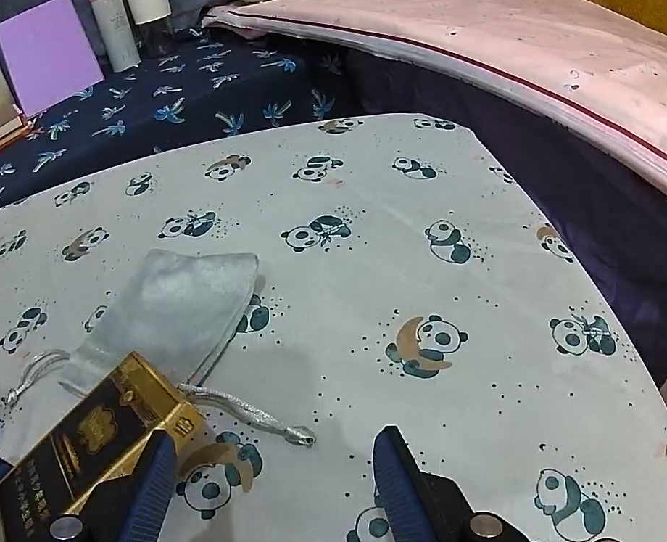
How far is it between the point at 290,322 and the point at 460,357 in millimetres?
79

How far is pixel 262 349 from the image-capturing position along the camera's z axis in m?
0.20

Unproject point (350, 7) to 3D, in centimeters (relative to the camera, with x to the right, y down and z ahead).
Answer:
(3.4, -35.8, 53.6)

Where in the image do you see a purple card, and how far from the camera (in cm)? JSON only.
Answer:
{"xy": [48, 52], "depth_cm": 64.7}

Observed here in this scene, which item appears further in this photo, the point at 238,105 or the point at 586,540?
the point at 238,105

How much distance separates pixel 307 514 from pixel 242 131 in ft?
1.92

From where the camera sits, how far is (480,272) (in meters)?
0.22

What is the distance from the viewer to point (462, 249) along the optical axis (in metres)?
0.24

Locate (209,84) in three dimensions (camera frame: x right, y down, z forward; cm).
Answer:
(-16.7, -27.2, 58.9)

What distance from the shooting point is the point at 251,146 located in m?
0.34

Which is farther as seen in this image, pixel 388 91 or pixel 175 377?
pixel 388 91

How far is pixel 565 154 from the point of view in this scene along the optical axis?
45.8 cm

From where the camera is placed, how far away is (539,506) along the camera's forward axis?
0.13 meters

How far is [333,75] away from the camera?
2.220ft

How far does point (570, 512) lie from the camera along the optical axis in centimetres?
13.0

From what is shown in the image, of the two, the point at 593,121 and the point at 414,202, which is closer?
the point at 414,202

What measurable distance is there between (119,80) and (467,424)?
0.80 metres

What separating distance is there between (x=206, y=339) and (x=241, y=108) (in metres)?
0.50
